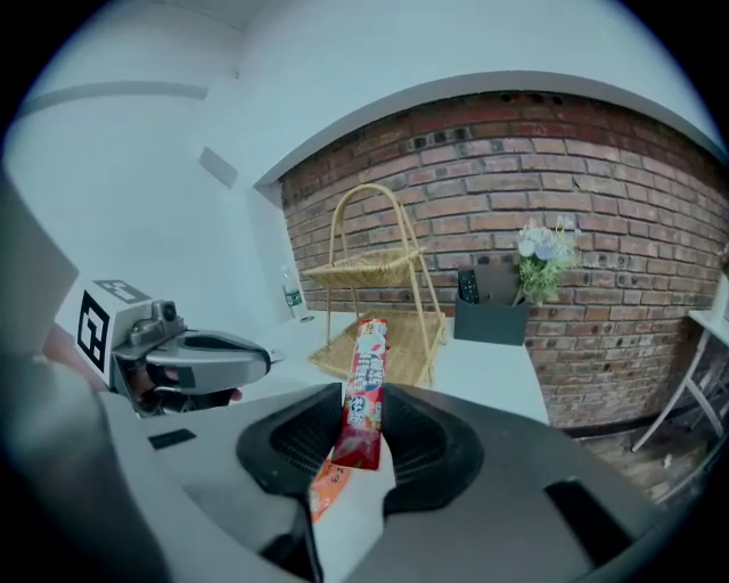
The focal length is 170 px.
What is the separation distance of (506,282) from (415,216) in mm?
358

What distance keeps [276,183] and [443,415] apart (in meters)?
1.097

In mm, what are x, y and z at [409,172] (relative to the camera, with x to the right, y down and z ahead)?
(149, -423, 497)

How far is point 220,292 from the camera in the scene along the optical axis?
0.649m

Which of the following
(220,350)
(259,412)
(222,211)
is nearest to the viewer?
(259,412)

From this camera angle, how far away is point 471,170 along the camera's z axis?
40.7cm

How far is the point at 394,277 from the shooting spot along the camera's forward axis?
0.224 meters

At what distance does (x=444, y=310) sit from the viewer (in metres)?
0.596

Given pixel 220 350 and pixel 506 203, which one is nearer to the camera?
pixel 220 350

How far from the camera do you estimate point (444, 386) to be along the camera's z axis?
265 mm

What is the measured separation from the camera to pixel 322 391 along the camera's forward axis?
95 millimetres

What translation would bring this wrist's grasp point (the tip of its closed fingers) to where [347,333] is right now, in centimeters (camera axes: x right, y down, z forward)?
(-3.6, 3.4, 31.2)

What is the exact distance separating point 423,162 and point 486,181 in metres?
0.211

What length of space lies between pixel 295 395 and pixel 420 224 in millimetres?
594

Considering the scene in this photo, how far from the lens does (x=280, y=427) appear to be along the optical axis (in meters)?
0.053

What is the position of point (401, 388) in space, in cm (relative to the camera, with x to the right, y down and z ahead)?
(2.2, 5.5, 9.6)

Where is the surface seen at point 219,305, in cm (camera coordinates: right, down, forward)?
(-66.4, 3.6, 64.8)

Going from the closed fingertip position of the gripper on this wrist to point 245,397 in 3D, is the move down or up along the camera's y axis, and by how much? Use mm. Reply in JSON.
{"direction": "down", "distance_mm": 166}

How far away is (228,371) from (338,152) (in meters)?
0.804

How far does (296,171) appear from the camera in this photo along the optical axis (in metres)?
0.702

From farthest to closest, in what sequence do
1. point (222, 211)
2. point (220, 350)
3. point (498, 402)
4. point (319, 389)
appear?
point (222, 211) → point (498, 402) → point (220, 350) → point (319, 389)

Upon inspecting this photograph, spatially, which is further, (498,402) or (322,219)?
(322,219)

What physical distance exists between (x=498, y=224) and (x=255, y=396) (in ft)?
2.564

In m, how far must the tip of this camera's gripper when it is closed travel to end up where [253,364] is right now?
0.091

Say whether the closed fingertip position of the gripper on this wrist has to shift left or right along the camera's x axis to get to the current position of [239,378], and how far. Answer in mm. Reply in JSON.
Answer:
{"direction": "left", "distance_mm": 98}

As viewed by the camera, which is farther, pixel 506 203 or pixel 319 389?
pixel 506 203

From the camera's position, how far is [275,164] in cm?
57.0
